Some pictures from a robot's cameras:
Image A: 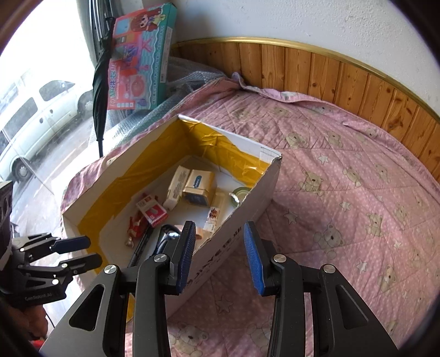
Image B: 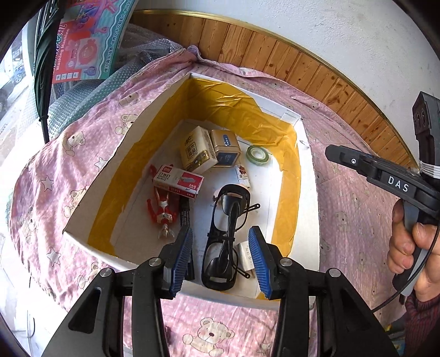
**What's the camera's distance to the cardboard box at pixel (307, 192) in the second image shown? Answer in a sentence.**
Measured from the camera, the cardboard box at pixel (307, 192) in the second image shown is 192 millimetres away.

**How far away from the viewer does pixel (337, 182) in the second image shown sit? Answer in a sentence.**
Relative to the camera, pixel (337, 182) in the second image shown sits at a depth of 399 millimetres.

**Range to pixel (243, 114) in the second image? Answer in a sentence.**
The depth of pixel (243, 114) in the second image is 306 millimetres.

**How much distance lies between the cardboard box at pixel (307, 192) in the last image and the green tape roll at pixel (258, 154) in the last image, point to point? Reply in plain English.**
Straight-line distance, the cardboard box at pixel (307, 192) in the last image to the green tape roll at pixel (258, 154) in the last image: 180 millimetres.

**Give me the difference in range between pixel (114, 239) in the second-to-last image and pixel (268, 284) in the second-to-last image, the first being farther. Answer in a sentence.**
Pixel (114, 239) in the second-to-last image is more remote from the camera than pixel (268, 284) in the second-to-last image by 233 millimetres.

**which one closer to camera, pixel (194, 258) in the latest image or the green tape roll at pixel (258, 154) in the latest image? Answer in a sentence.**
Comparing pixel (194, 258) in the latest image and the green tape roll at pixel (258, 154) in the latest image, the smaller distance from the camera belongs to pixel (194, 258) in the latest image.

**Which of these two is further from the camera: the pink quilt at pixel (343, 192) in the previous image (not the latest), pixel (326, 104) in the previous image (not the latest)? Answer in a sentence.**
Between the pink quilt at pixel (343, 192) in the previous image (not the latest) and pixel (326, 104) in the previous image (not the latest), the one lying at greater depth is pixel (326, 104) in the previous image (not the latest).

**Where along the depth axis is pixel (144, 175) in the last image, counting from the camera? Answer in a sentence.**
From the look of it, pixel (144, 175) in the last image is 246 millimetres from the camera.

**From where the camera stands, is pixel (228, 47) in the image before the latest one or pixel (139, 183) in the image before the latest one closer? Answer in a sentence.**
Looking at pixel (228, 47) in the image before the latest one and pixel (139, 183) in the image before the latest one, what sits nearer the lens is pixel (139, 183) in the image before the latest one.

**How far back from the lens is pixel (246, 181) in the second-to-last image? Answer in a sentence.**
Pixel (246, 181) in the second-to-last image lies at roughly 318 millimetres from the camera.

